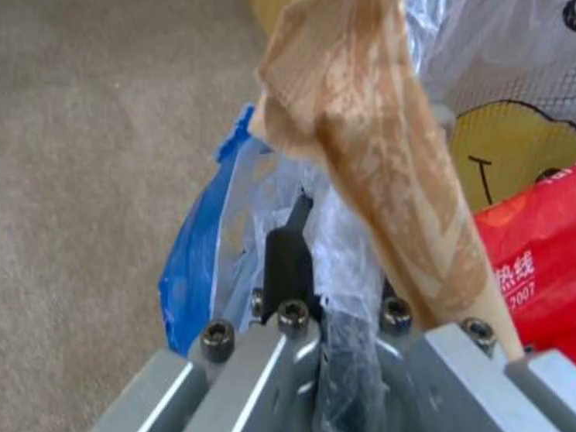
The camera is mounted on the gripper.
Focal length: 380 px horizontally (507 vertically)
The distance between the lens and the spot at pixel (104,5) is 29.1 inches.
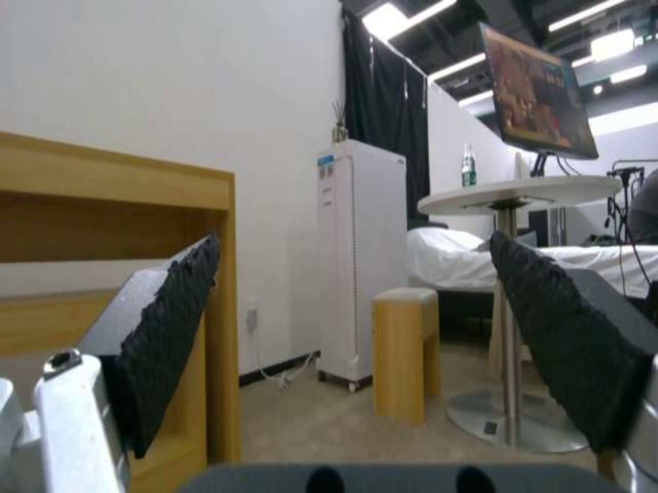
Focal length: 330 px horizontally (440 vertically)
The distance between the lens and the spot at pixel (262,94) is 83.7 inches.
